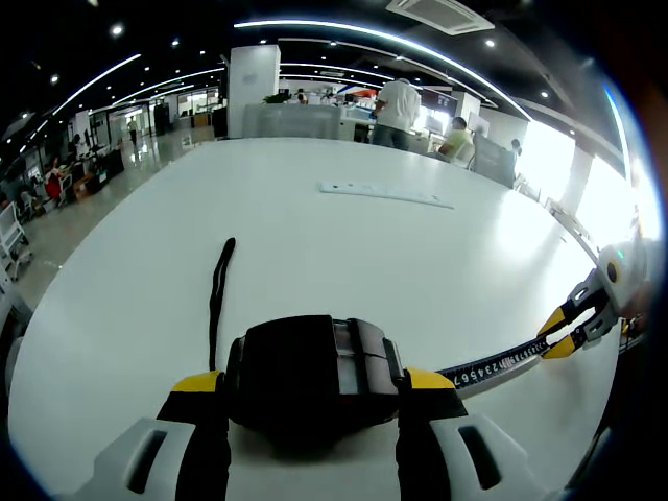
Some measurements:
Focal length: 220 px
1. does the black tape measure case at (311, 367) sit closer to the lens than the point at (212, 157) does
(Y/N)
Y
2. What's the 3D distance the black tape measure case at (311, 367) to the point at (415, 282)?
18.4 centimetres
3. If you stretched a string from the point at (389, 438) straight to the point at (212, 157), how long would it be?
That's roughly 73.4 centimetres.
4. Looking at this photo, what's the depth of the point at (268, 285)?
20.3 centimetres, roughly.
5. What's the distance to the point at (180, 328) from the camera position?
The depth is 15.7 centimetres.
